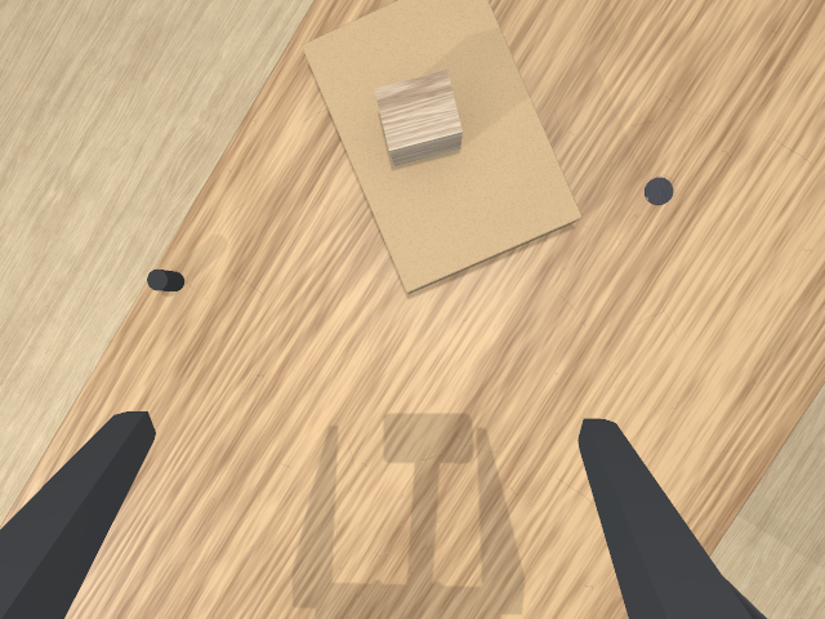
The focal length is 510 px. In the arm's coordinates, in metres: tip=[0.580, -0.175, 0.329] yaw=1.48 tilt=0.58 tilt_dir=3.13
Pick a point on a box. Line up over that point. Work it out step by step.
Box: pixel (465, 183)
Spot straight below the gripper: (423, 336)
Error right in the picture ≈ 0.031 m
Error up in the picture ≈ 0.117 m
Picture right, in the arm's axes = (cos(yaw), sin(yaw)) = (cos(1.48), sin(1.48)) = (0.091, 0.996)
Picture up, in the arm's axes = (-sin(yaw), cos(yaw)) = (-0.996, 0.091)
Move = error right × picture right + error up × picture up = 0.031 × (0.091, 0.996) + 0.117 × (-0.996, 0.091) = (-0.114, 0.042) m
New position = tip + move = (0.580, -0.175) + (-0.114, 0.042) = (0.466, -0.133) m
Length of the move = √((-0.114)² + 0.042²) = 0.121 m
Already lined up (within 0.02 m)? 0.121 ≥ 0.02, so no
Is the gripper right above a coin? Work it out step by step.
Coin: pixel (659, 191)
Spot straight below the gripper: (423, 336)
Error right in the picture ≈ 0.186 m
Error up in the picture ≈ 0.118 m
Picture right, in the arm's axes = (cos(yaw), sin(yaw)) = (cos(1.48), sin(1.48)) = (0.091, 0.996)
Picture up, in the arm's axes = (-sin(yaw), cos(yaw)) = (-0.996, 0.091)
Move = error right × picture right + error up × picture up = 0.186 × (0.091, 0.996) + 0.118 × (-0.996, 0.091) = (-0.101, 0.196) m
New position = tip + move = (0.580, -0.175) + (-0.101, 0.196) = (0.479, 0.021) m
Length of the move = √((-0.101)² + 0.196²) = 0.220 m
Lined up (within 0.02 m)? 0.220 ≥ 0.02, so no
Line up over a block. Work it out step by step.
Block: pixel (419, 117)
Spot straight below the gripper: (423, 336)
Error right in the picture ≈ -0.002 m
Error up in the picture ≈ 0.153 m
Picture right, in the arm's axes = (cos(yaw), sin(yaw)) = (cos(1.48), sin(1.48)) = (0.091, 0.996)
Picture up, in the arm's axes = (-sin(yaw), cos(yaw)) = (-0.996, 0.091)
Move = error right × picture right + error up × picture up = -0.002 × (0.091, 0.996) + 0.153 × (-0.996, 0.091) = (-0.153, 0.012) m
New position = tip + move = (0.580, -0.175) + (-0.153, 0.012) = (0.427, -0.163) m
Length of the move = √((-0.153)² + 0.012²) = 0.153 m
Already lined up (within 0.02 m)? 0.153 ≥ 0.02, so no
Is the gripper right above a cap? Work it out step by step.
Cap: pixel (165, 280)
Spot straight below the gripper: (423, 336)
Error right in the picture ≈ -0.205 m
Error up in the picture ≈ 0.043 m
Picture right, in the arm's axes = (cos(yaw), sin(yaw)) = (cos(1.48), sin(1.48)) = (0.091, 0.996)
Picture up, in the arm's axes = (-sin(yaw), cos(yaw)) = (-0.996, 0.091)
Move = error right × picture right + error up × picture up = -0.205 × (0.091, 0.996) + 0.043 × (-0.996, 0.091) = (-0.061, -0.200) m
New position = tip + move = (0.580, -0.175) + (-0.061, -0.200) = (0.519, -0.375) m
Length of the move = √((-0.061)² + (-0.200)²) = 0.209 m
Lined up (within 0.02 m)? 0.209 ≥ 0.02, so no
